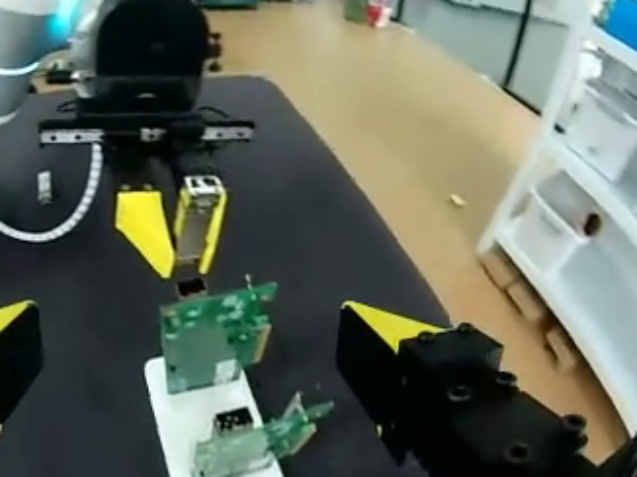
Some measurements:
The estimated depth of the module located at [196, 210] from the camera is 16.6cm.
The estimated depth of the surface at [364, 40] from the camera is 323.0cm.
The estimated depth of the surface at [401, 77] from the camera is 275.7cm.
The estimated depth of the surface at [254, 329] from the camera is 25.2cm.
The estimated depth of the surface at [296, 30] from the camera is 311.1cm.
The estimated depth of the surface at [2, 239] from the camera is 35.3cm.
